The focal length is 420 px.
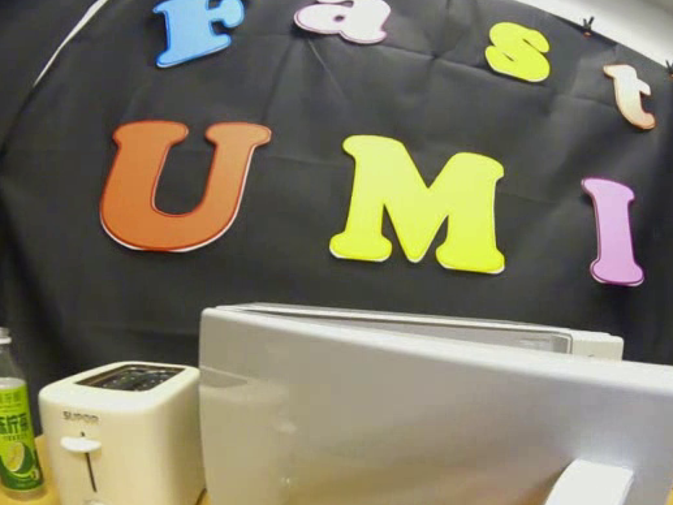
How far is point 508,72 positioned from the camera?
2.993ft

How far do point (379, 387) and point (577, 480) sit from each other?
0.296 ft

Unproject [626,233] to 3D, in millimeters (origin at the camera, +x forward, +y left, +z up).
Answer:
(798, -657, 84)

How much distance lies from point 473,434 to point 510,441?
0.049ft

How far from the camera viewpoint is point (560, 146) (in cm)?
87.2

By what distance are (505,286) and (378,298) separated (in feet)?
0.843

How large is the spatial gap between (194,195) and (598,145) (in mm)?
932

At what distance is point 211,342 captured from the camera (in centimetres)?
27.2

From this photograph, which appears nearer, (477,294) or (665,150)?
(477,294)

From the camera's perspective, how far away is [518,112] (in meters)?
0.890

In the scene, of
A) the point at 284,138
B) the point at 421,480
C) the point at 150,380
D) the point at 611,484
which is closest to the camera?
the point at 611,484

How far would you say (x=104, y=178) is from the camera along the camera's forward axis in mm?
725

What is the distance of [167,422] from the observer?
329mm

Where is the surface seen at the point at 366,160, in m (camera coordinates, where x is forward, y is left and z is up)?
(0.808, -0.051, 0.207)

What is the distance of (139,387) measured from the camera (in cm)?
34.6

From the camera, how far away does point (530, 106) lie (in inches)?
35.41

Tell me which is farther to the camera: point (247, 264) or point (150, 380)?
point (247, 264)
